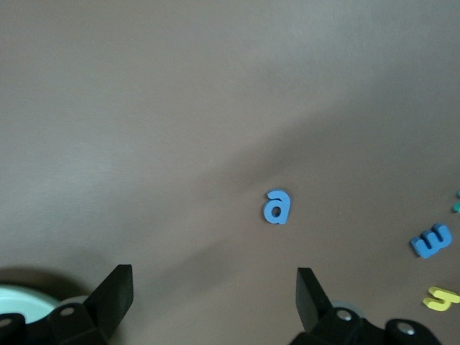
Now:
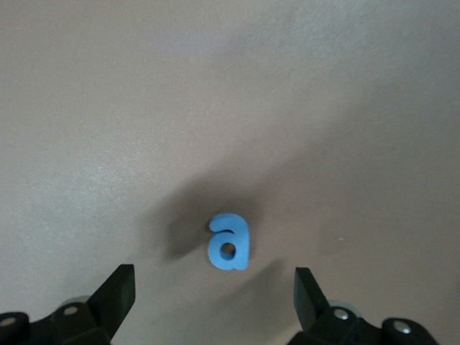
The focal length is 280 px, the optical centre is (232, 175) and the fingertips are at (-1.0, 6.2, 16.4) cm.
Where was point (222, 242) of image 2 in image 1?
[273, 205]
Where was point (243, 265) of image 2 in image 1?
[284, 221]
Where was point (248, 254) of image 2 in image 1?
[288, 214]
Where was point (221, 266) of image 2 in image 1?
[270, 220]
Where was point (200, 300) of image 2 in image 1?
[253, 241]
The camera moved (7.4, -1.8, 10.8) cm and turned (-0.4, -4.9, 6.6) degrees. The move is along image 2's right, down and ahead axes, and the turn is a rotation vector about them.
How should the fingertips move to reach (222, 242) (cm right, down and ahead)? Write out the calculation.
Same point in image 1: (273, 205)
Lens distortion: small
Without the rotation = (273, 205) rotated by (0.4, 4.9, -6.6) degrees = (301, 197)
Disparity in x = 301 - 222 = 79 px
Pixels from centre = 301 - 232 = 69 px
Depth = (focal length × move right - pixels from centre × move ahead) / disparity = (280 × 7.4 - 69 × 10.8) / 79 = (2072 - 745.2) / 79 = 1326.8 / 79 = 16.8 cm
Right of the camera = (x - centre x) × depth / focal length = (222 - 232) × 16.8 / 280 = -0.6 cm
Down from the camera = (y - centre y) × depth / focal length = (242 - 175) × 16.8 / 280 = 4.0 cm
Offset = (right, down, depth) - fingertips = (-0.6, 4.0, 16.8) - (-1.0, 6.2, 16.4) = (0.4, -2.2, 0.4) cm
Is that point where the fingertips would close? no
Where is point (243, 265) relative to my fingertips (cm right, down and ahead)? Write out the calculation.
Same point in image 1: (284, 221)
Lens distortion: small
Without the rotation = (284, 221) rotated by (0.4, 4.9, -6.6) degrees = (314, 212)
Disparity in x = 314 - 243 = 71 px
Pixels from centre = 314 - 232 = 82 px
Depth = (focal length × move right - pixels from centre × move ahead) / disparity = (280 × 7.4 - 82 × 10.8) / 71 = (2072 - 885.6) / 71 = 1186.4 / 71 = 16.7 cm
Right of the camera = (x - centre x) × depth / focal length = (243 - 232) × 16.7 / 280 = 0.7 cm
Down from the camera = (y - centre y) × depth / focal length = (265 - 175) × 16.7 / 280 = 5.4 cm
Offset = (right, down, depth) - fingertips = (0.7, 5.4, 16.7) - (-1.0, 6.2, 16.4) = (1.7, -0.8, 0.3) cm
Is that point where the fingertips would close? yes
